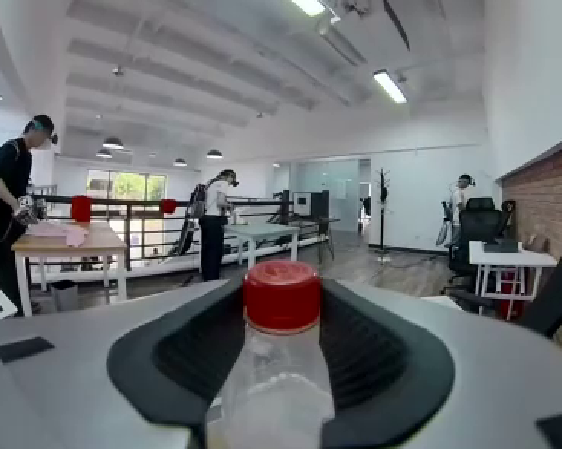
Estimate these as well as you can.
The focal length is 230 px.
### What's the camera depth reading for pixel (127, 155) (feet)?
Around 17.3 ft

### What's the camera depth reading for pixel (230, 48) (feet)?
Around 10.2 ft

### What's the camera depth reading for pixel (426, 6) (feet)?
Around 5.0 ft

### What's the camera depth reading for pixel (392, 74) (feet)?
Around 9.1 ft

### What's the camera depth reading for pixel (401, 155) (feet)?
Around 14.3 ft

